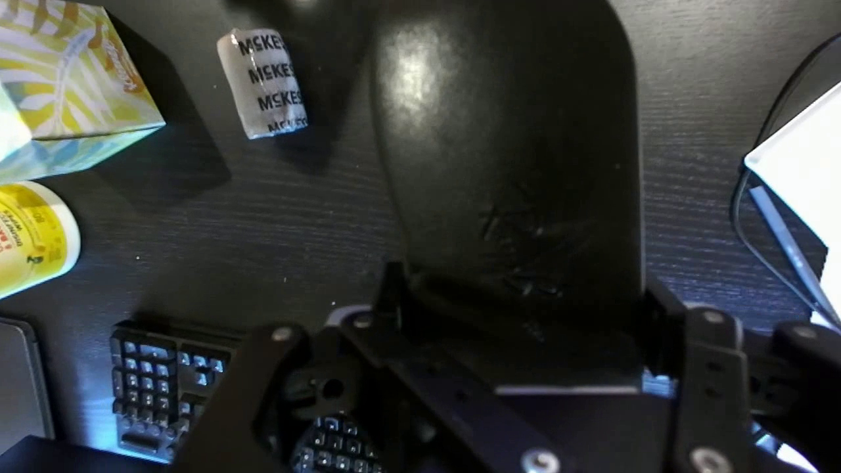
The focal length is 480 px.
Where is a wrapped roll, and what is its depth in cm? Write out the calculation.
Location: (262, 81)
Endpoints: (231, 91), (293, 70)
Span in the image = √((293 − 231)² + (91 − 70)²) = 65 px
True span ≈ 5.0 cm
Depth = focal length × true span ÷ span in the image = 480 × 5.0 ÷ 65 = 36.9 cm
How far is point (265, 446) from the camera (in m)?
0.081
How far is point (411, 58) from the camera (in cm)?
12.5
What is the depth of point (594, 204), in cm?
12.9
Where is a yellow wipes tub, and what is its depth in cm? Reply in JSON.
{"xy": [33, 240], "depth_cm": 45.6}
